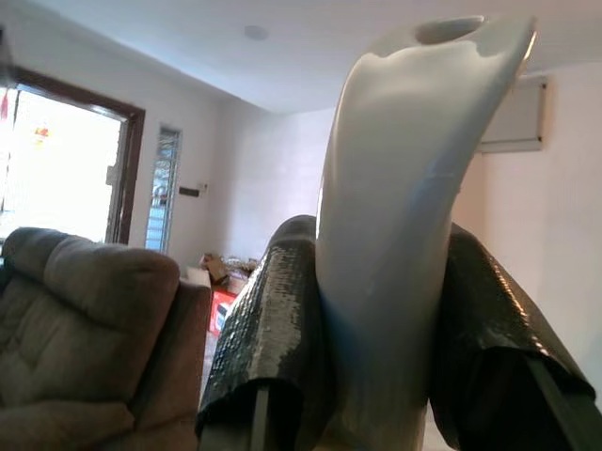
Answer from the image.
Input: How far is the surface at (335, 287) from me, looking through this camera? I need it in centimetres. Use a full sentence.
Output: The estimated depth of the surface at (335, 287) from the camera is 6 cm.
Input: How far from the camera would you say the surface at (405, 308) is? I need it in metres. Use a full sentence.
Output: Along the camera's viewing axis, the surface at (405, 308) is 0.06 m out.
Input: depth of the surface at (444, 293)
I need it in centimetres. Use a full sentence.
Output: The estimated depth of the surface at (444, 293) from the camera is 6 cm.
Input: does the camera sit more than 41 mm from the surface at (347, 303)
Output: yep
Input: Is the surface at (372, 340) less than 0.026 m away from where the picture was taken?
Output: nope
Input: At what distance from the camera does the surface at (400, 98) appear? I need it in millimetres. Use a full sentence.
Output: The surface at (400, 98) appears at a camera distance of 63 mm.
